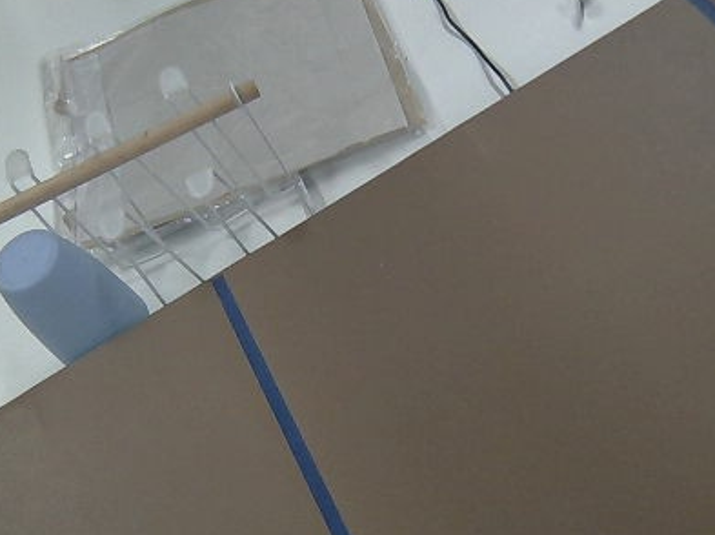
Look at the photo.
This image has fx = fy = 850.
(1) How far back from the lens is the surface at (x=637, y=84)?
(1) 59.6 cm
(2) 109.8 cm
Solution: 1
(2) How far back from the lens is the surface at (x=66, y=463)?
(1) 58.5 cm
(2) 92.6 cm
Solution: 1
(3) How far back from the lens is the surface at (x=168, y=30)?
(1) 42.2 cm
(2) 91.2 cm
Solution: 2
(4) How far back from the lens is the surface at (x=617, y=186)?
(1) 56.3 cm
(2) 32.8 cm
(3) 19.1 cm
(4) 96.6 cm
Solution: 1
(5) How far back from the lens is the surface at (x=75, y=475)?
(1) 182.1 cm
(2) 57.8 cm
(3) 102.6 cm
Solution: 2
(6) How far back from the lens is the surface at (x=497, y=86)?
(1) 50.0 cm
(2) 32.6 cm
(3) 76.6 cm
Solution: 3
